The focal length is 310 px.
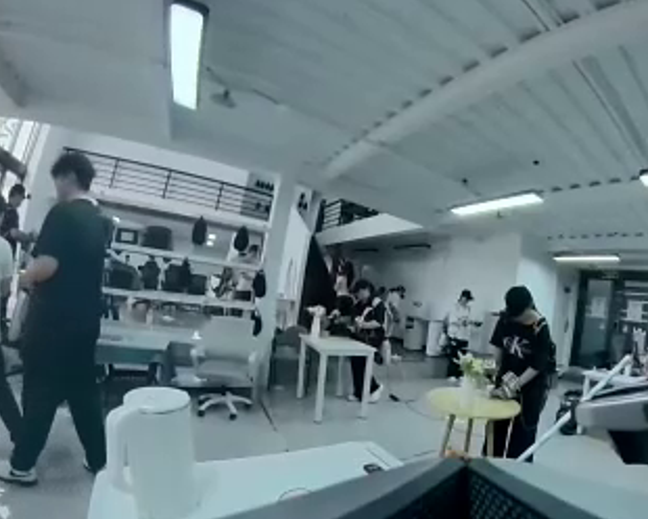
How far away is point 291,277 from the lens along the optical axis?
250.02 inches

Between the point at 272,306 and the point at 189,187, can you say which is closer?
the point at 272,306

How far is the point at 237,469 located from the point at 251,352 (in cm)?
246.9

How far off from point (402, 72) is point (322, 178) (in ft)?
7.475

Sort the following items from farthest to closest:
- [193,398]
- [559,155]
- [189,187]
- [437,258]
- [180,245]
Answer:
1. [189,187]
2. [437,258]
3. [180,245]
4. [193,398]
5. [559,155]

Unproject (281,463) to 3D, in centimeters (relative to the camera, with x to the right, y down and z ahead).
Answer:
(-15.6, 55.3, 82.3)

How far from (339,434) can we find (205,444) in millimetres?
1122

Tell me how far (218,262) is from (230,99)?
1.655 m

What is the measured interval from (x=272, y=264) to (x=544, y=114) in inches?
129.76

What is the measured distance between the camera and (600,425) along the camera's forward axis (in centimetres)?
18.3

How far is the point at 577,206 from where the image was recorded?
9.790 feet

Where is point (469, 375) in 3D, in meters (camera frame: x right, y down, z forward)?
(0.767, 0.647, 1.537)

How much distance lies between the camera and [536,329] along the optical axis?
1648mm

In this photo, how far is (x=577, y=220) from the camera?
3.427 m

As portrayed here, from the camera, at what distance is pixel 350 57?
2.134m

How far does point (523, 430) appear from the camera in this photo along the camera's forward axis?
167.3cm

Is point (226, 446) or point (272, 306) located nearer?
point (226, 446)

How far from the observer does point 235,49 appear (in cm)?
231.2

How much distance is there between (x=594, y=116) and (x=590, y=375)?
2.638 m

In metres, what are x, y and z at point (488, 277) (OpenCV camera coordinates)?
(2.472, 0.236, 4.405)

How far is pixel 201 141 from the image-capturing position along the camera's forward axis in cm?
397.0

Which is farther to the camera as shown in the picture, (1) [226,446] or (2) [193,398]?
(2) [193,398]

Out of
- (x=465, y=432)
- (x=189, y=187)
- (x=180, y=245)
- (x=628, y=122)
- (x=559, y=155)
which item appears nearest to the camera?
(x=628, y=122)
